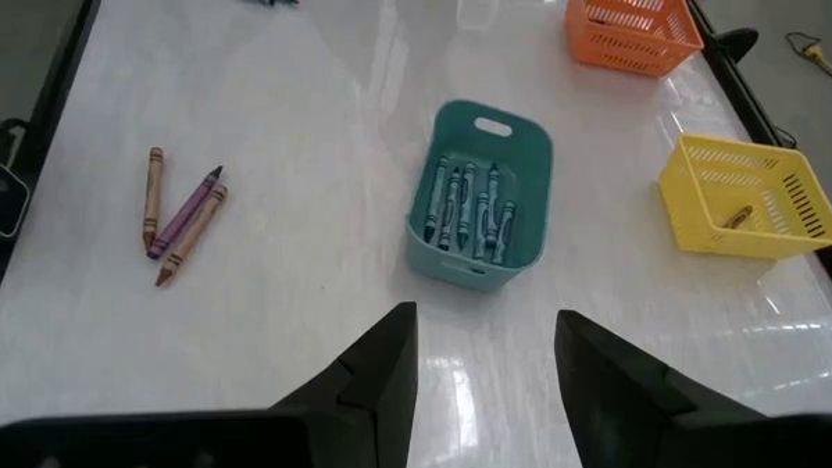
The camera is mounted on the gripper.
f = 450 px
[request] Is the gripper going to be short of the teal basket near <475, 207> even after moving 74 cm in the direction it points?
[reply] no
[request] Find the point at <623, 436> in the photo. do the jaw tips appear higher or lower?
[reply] higher
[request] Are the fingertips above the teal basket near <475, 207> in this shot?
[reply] no
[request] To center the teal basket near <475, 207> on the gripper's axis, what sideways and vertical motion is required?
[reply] right 1.3 cm, down 4.9 cm
